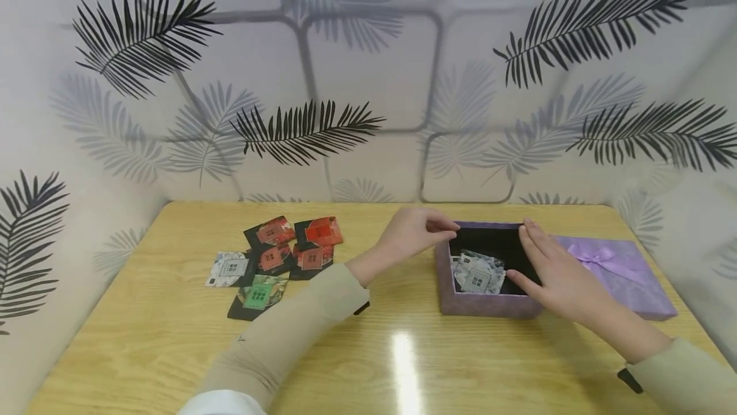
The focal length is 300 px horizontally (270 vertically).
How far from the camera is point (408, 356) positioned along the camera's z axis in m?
0.45

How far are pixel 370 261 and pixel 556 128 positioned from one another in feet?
1.36

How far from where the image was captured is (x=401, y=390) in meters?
0.42

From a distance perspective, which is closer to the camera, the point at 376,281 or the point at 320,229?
the point at 376,281

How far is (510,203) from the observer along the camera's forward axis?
65.5cm

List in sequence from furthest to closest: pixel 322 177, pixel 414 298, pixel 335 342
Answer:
pixel 322 177 > pixel 414 298 > pixel 335 342

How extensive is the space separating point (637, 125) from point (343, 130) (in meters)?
0.50

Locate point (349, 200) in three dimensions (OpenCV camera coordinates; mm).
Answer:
(-40, -19, 663)

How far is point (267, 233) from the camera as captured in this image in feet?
2.00

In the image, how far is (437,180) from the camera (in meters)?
0.62

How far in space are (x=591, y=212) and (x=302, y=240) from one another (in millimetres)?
614

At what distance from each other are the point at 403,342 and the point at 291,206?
1.277ft

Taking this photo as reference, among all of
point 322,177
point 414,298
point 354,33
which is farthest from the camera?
point 322,177

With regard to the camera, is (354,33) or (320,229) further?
(320,229)

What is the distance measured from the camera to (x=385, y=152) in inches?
22.31

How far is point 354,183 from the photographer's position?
62.8 cm

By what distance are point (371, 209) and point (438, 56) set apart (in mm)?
346

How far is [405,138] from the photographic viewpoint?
1.787ft

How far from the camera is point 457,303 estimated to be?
455mm

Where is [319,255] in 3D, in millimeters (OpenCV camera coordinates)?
(-92, 101, 570)

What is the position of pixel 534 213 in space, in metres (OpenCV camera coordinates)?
(0.363, 0.014, 0.645)

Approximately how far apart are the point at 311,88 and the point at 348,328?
43.0 cm

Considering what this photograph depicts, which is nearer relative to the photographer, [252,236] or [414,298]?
[414,298]
